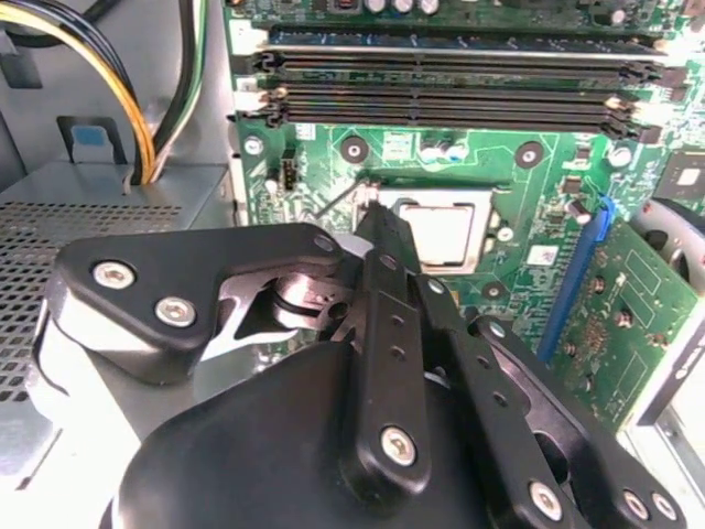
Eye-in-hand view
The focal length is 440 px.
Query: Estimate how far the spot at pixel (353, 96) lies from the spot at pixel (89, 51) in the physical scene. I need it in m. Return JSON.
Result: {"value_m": 0.09}
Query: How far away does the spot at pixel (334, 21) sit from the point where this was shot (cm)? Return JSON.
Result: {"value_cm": 16}
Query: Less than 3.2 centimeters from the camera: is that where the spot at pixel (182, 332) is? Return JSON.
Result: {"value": false}
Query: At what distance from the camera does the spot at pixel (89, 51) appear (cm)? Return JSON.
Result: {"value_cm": 13}
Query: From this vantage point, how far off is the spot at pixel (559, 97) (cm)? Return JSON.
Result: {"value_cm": 17}
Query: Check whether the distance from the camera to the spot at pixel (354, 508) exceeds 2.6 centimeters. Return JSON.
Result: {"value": true}
